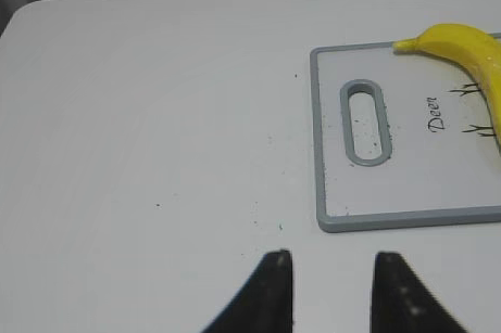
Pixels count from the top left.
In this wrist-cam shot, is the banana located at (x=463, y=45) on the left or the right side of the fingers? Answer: right
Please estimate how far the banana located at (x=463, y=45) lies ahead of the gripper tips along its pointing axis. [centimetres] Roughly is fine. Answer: approximately 41 centimetres
